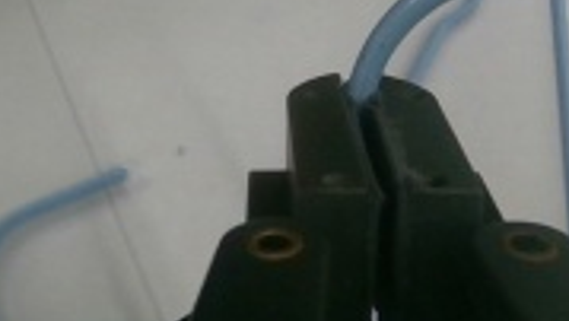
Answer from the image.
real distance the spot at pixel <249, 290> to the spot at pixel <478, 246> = 2.5 cm
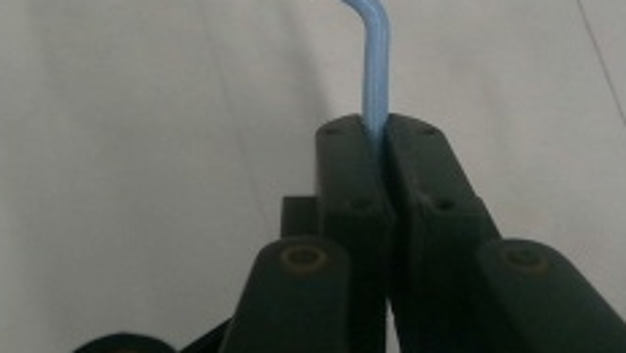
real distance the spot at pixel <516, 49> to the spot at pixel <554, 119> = 2.0 cm
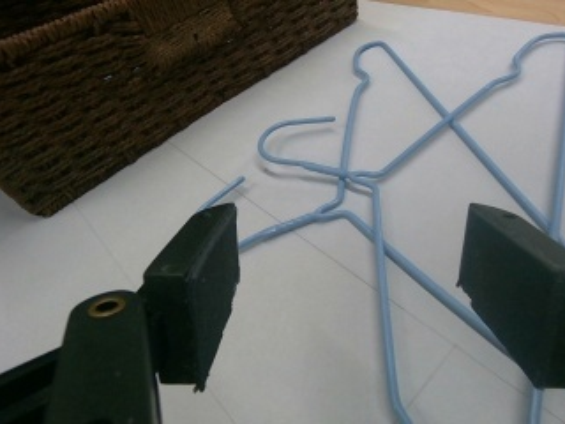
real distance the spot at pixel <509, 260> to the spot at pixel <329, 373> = 12.3 cm
